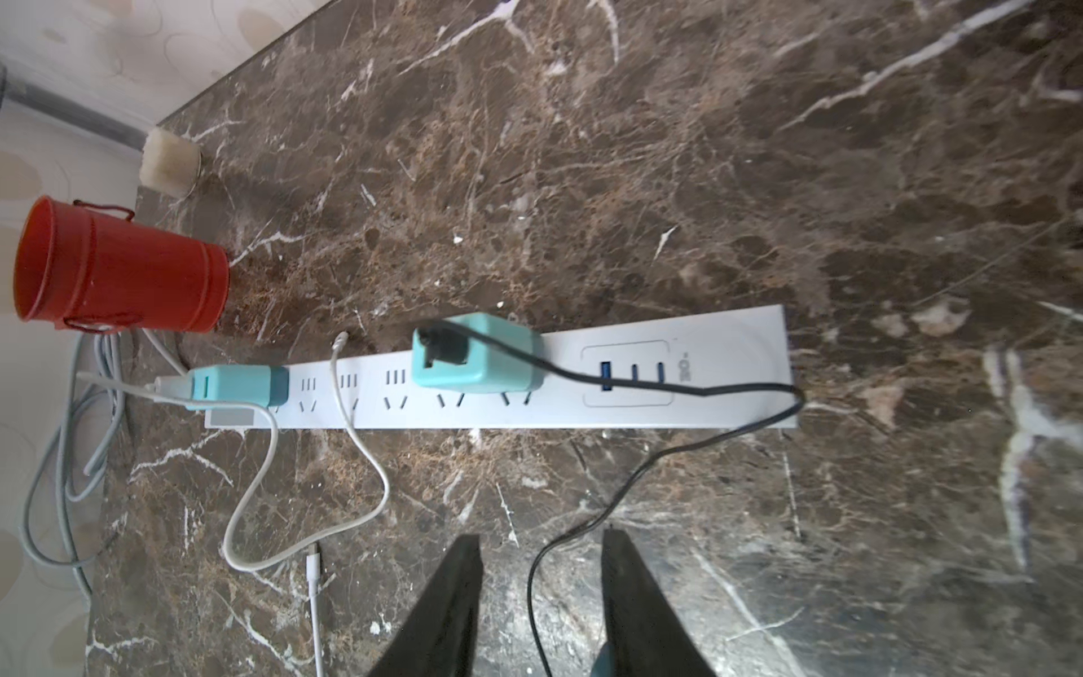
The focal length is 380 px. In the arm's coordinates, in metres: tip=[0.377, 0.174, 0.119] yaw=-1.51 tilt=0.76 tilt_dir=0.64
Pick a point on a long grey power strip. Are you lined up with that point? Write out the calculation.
Long grey power strip: pixel (716, 348)
Spot straight below the gripper: (639, 477)
Offset right in the image ≈ 0.038 m
Offset up in the image ≈ 0.055 m
Image right, in the arm's axes = (cos(yaw), sin(yaw)) = (cos(-1.51), sin(-1.51)) = (0.061, -0.998)
Image up, in the arm's axes = (-sin(yaw), cos(yaw)) = (0.998, 0.061)
Move = offset right × image right + offset up × image up = 0.038 × (0.061, -0.998) + 0.055 × (0.998, 0.061) = (0.057, -0.035) m
New position = tip + move = (0.377, 0.174) + (0.057, -0.035) = (0.434, 0.139) m
Length of the move = √(0.057² + (-0.035)²) = 0.067 m
Lined up (within 0.02 m)? 0.067 ≥ 0.02, so no
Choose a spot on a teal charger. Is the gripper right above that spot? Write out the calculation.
Teal charger: pixel (453, 363)
Spot straight below the gripper: (639, 477)
Offset right in the image ≈ -0.047 m
Offset up in the image ≈ 0.048 m
Image right, in the arm's axes = (cos(yaw), sin(yaw)) = (cos(-1.51), sin(-1.51)) = (0.061, -0.998)
Image up, in the arm's axes = (-sin(yaw), cos(yaw)) = (0.998, 0.061)
Move = offset right × image right + offset up × image up = -0.047 × (0.061, -0.998) + 0.048 × (0.998, 0.061) = (0.045, 0.050) m
New position = tip + move = (0.377, 0.174) + (0.045, 0.050) = (0.422, 0.224) m
Length of the move = √(0.045² + 0.050²) = 0.067 m
Lined up (within 0.02 m)? 0.067 ≥ 0.02, so no
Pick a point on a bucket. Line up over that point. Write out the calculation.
Bucket: pixel (107, 273)
Spot straight below the gripper: (639, 477)
Offset right in the image ≈ -0.414 m
Offset up in the image ≈ 0.126 m
Image right, in the arm's axes = (cos(yaw), sin(yaw)) = (cos(-1.51), sin(-1.51)) = (0.061, -0.998)
Image up, in the arm's axes = (-sin(yaw), cos(yaw)) = (0.998, 0.061)
Move = offset right × image right + offset up × image up = -0.414 × (0.061, -0.998) + 0.126 × (0.998, 0.061) = (0.100, 0.421) m
New position = tip + move = (0.377, 0.174) + (0.100, 0.421) = (0.477, 0.595) m
Length of the move = √(0.100² + 0.421²) = 0.433 m
Lined up already (within 0.02 m)? 0.433 ≥ 0.02, so no
